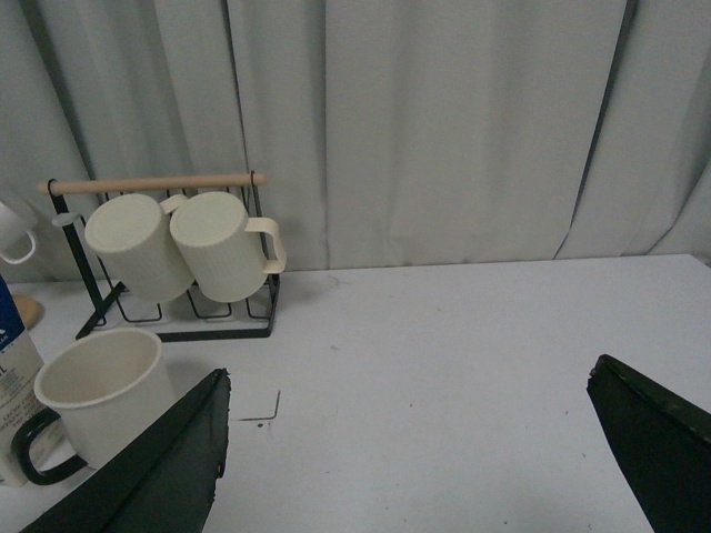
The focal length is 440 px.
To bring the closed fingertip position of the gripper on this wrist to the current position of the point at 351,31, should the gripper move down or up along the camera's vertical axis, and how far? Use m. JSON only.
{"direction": "up", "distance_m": 0.275}

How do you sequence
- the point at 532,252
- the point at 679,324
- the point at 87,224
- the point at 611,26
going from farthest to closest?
the point at 532,252 → the point at 679,324 → the point at 611,26 → the point at 87,224

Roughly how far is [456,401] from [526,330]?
15.1cm

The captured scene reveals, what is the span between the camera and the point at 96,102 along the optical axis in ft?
1.623

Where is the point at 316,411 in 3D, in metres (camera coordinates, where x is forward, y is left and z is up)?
(0.424, 0.038, -0.134)

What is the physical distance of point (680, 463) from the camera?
0.246ft

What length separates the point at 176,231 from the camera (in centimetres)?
42.6

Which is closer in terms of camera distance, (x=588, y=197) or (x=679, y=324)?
(x=679, y=324)

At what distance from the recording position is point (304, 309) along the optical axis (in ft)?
1.866

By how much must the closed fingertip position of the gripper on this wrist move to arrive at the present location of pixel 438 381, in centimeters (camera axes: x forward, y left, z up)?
(35.5, -7.7, -9.0)

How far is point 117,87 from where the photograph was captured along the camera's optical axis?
1.550 ft

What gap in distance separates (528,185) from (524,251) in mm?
112

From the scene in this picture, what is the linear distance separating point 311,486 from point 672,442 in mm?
330

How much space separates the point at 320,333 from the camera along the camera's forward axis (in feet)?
1.726

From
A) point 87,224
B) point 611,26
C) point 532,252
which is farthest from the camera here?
point 532,252

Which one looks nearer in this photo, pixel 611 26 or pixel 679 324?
pixel 611 26

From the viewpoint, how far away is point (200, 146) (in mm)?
516

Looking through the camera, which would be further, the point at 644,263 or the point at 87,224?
the point at 644,263

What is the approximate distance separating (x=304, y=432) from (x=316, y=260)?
0.286 m

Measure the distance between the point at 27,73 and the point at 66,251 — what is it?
237mm

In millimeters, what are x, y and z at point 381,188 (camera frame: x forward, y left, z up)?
(569, -33, 108)

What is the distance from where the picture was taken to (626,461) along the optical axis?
89 mm

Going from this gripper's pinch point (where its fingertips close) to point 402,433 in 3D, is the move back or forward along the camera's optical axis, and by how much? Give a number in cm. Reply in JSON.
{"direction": "forward", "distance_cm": 30.0}

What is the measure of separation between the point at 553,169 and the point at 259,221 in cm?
37.7

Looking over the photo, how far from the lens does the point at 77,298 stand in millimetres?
606

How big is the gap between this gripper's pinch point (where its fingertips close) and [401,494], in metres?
0.295

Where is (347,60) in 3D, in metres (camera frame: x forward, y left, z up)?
(0.476, 0.010, 0.229)
